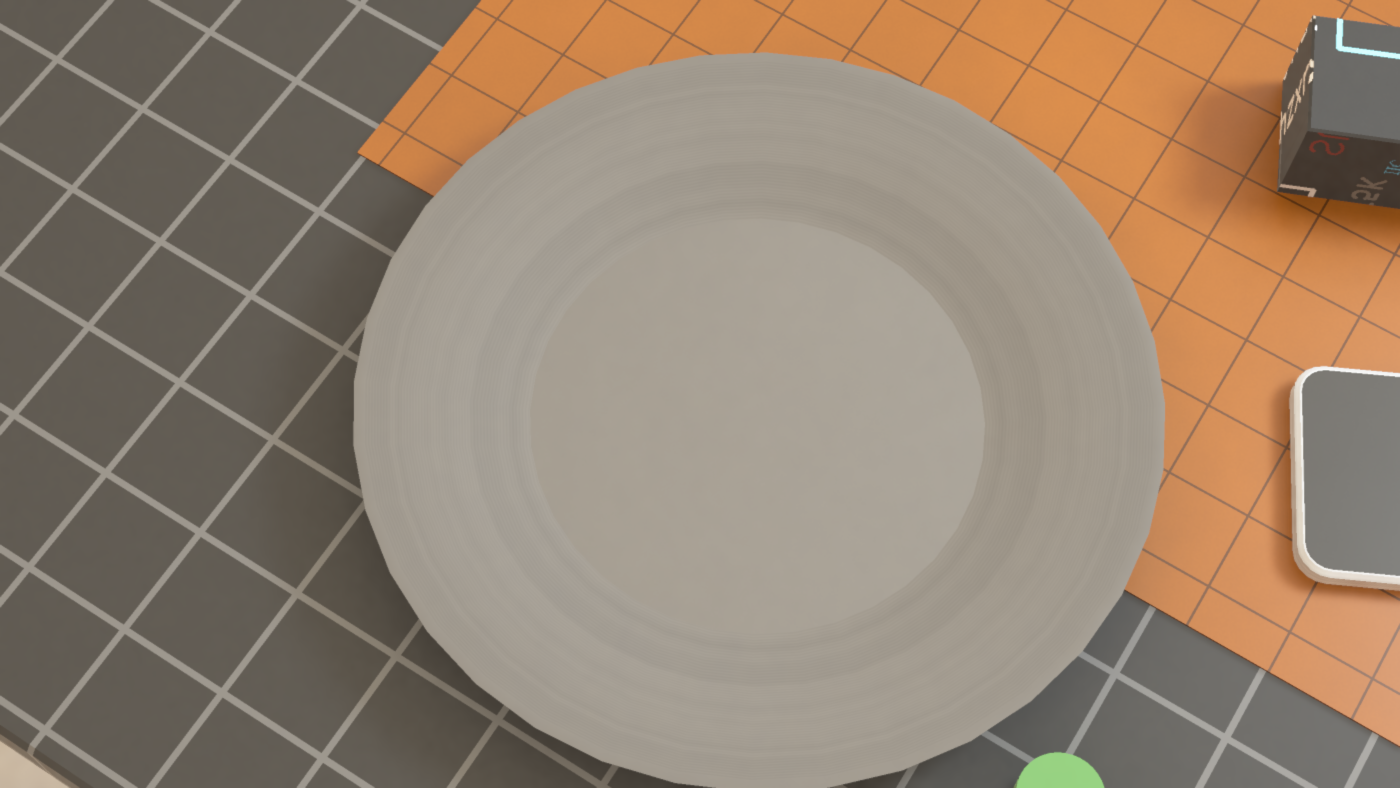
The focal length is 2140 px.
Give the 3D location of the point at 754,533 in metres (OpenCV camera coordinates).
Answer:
(0.016, 0.041, 0.632)

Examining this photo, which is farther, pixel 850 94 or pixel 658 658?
pixel 850 94

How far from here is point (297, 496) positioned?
641 millimetres

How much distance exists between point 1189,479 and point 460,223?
0.236 meters

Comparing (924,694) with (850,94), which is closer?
(924,694)

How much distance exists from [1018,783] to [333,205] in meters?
0.282

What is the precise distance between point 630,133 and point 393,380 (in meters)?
0.112

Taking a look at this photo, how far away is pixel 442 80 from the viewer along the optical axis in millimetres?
703

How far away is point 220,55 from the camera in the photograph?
27.86 inches

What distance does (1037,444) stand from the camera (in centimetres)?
63.9

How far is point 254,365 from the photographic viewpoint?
660mm

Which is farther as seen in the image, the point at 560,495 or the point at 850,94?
the point at 850,94

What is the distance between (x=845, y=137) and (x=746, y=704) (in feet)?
0.619

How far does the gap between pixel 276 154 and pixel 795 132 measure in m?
0.168

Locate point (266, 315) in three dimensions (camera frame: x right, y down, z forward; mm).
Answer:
(-135, -25, 667)

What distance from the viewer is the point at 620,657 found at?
60.9 centimetres

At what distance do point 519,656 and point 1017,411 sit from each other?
16.8cm

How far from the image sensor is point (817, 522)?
0.634 m

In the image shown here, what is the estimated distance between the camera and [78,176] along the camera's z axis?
2.256ft

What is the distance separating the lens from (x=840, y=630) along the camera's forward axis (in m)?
0.619

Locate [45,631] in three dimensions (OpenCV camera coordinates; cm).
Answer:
(-19.1, 6.9, 62.3)
